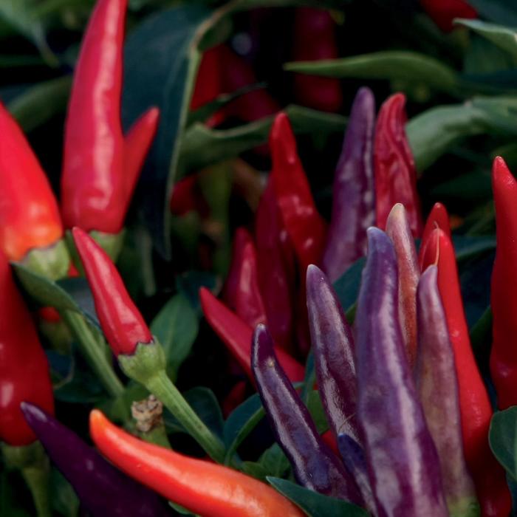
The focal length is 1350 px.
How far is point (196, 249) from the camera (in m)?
0.36
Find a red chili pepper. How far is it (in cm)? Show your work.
Position in the image: (187, 476)
Edges: (90, 433), (301, 516)
Size in the image = sqrt((301 - 90)**2 + (516 - 433)**2) = 227 px
True size ~ 3.7 cm
Depth = focal length * true size / size in the image = 1350 * 3.7 / 227 = 22.0 cm
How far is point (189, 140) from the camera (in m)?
0.34
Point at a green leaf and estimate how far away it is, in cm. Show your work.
Position in the image: (385, 69)
Edges: (287, 63), (457, 75)
Size in the image = sqrt((457 - 287)**2 + (75 - 63)**2) = 170 px
True size ~ 4.1 cm
Depth = focal length * true size / size in the image = 1350 * 4.1 / 170 = 32.6 cm
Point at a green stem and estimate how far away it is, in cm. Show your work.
Position in the image: (185, 414)
Edges: (152, 376), (223, 460)
Size in the image = sqrt((223 - 152)**2 + (460 - 376)**2) = 110 px
True size ~ 2.0 cm
Depth = focal length * true size / size in the image = 1350 * 2.0 / 110 = 24.5 cm
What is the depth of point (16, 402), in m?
0.28
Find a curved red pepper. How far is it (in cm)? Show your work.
Position in the image: (295, 196)
Edges: (275, 117), (303, 277)
Size in the image = sqrt((303 - 275)**2 + (277 - 117)**2) = 162 px
True size ~ 3.6 cm
Depth = focal length * true size / size in the image = 1350 * 3.6 / 162 = 30.0 cm
